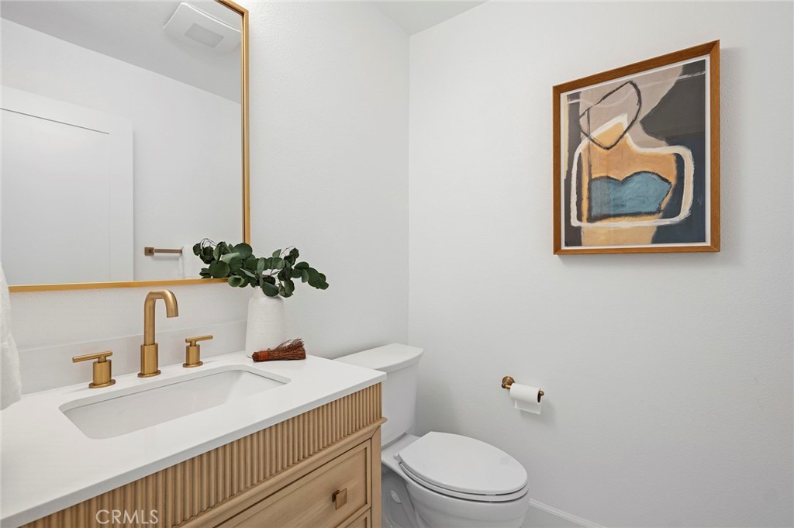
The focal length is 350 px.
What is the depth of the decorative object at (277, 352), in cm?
107.5
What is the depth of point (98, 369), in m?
0.811
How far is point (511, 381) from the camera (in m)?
1.522
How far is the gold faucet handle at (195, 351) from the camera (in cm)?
102.3
